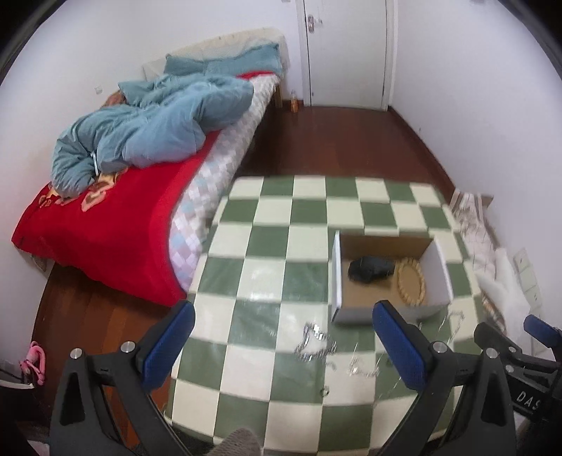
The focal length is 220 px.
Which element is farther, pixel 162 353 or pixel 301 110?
pixel 301 110

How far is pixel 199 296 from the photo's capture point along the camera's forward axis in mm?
351

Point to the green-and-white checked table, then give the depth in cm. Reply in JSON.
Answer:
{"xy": [267, 232], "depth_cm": 42.7}

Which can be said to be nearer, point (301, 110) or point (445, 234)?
point (445, 234)

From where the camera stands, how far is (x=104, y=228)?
0.431 metres

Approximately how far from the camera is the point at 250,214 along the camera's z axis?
0.459m

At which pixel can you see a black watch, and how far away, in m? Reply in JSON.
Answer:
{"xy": [369, 269], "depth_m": 0.311}

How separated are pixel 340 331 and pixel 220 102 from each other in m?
0.630

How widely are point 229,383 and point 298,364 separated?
0.108 metres

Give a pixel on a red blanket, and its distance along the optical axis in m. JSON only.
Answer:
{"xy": [116, 225], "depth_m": 0.425}

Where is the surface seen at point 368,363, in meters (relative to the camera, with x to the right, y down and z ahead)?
(0.127, 0.187, 0.262)

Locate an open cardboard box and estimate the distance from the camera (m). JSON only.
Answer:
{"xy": [336, 277], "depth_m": 0.282}

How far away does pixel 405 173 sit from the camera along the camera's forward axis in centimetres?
121.6

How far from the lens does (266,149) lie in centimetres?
147.7

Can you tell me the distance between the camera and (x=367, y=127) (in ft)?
5.386

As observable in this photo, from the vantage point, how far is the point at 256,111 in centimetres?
90.9

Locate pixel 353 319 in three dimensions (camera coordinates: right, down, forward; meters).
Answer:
(0.105, 0.122, 0.292)

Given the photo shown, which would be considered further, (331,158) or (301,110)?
(301,110)

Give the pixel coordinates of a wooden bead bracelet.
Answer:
(410, 283)

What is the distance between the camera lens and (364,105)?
1.919m

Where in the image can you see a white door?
(346, 53)

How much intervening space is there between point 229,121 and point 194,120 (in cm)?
21.1

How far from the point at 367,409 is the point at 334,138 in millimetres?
1670
